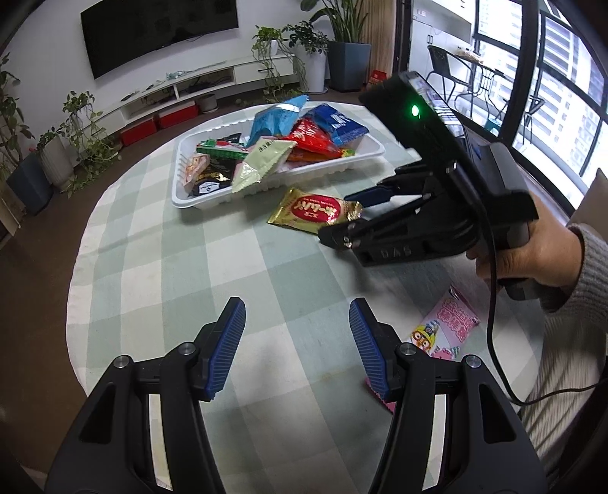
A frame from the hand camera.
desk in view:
yes
